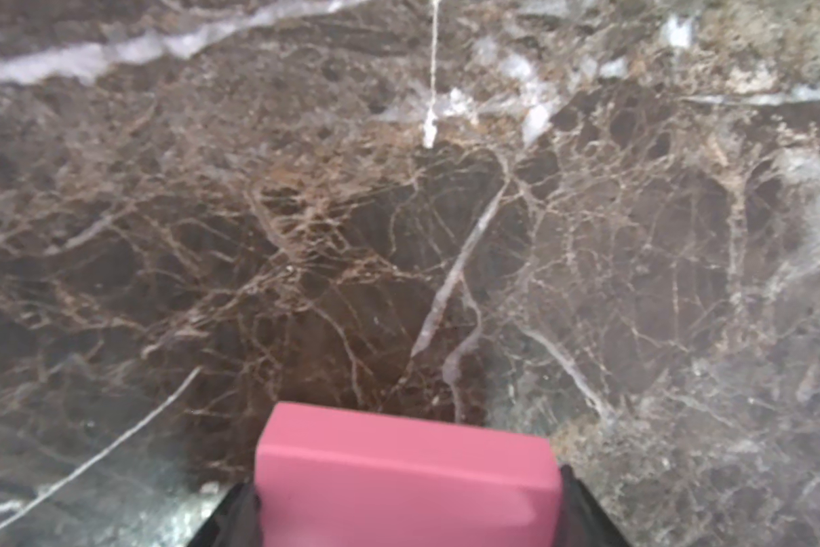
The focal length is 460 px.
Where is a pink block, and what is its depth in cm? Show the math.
Position in the image: (394, 501)
Edge pixels: (255, 480), (555, 523)
Span in the image = sqrt((555 - 255)^2 + (523 - 480)^2) = 303 px
Physical span ≈ 5.9 cm
Distance from the camera = focal length * physical span / span in the image = 460 * 5.9 / 303 = 9.0 cm
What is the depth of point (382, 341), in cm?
10.9
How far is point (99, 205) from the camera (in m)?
0.093
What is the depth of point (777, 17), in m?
0.121
